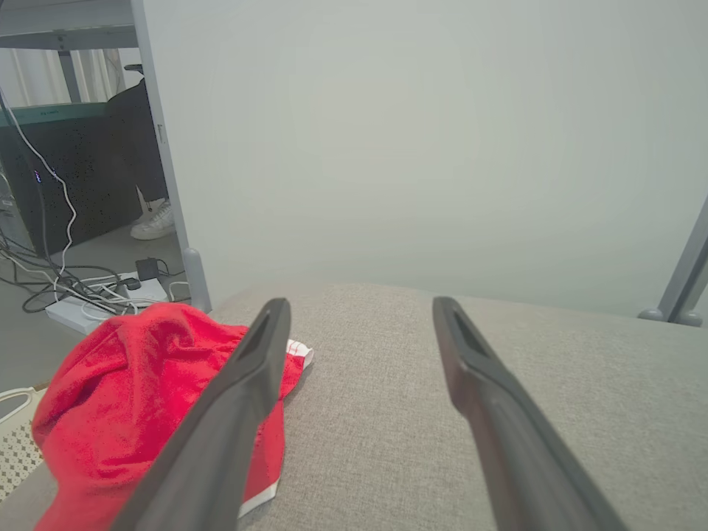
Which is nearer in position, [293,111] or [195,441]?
[195,441]

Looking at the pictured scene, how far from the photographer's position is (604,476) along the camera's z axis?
0.20m

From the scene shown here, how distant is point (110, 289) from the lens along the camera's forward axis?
1.14 meters

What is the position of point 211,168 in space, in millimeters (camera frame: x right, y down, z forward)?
(-285, -193, 744)

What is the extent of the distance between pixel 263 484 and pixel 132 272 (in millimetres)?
1248

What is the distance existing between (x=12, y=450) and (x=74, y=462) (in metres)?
0.62

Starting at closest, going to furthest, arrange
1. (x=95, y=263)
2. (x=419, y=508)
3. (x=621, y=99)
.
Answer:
1. (x=419, y=508)
2. (x=621, y=99)
3. (x=95, y=263)

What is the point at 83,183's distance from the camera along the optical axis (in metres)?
1.37

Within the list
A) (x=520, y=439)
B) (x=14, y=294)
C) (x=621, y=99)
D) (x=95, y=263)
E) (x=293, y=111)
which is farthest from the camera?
(x=95, y=263)

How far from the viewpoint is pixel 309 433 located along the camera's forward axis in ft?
0.78

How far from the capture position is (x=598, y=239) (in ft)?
1.99

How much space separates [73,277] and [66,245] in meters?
0.26

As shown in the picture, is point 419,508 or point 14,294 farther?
point 14,294

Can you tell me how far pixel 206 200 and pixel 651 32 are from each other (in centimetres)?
80.6

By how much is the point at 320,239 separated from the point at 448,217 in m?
0.26

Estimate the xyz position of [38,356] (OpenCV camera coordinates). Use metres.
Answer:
(-0.779, 0.225, 0.890)

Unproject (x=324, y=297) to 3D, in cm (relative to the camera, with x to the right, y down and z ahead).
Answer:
(-3.4, 3.7, 41.9)

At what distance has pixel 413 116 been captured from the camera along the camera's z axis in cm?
60.9

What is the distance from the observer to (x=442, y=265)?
0.70 m

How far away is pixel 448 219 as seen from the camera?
0.66 metres

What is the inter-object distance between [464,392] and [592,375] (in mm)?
272

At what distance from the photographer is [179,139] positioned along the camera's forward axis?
734 mm

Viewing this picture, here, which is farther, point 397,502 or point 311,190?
point 311,190
